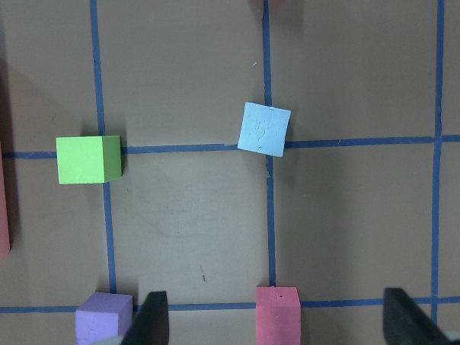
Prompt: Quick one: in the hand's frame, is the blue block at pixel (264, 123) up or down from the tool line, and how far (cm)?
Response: The up/down offset of the blue block at pixel (264, 123) from the tool axis, in the gripper's frame, is 8.6 centimetres up.

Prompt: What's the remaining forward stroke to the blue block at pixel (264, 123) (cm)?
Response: The blue block at pixel (264, 123) is 30.8 centimetres ahead.

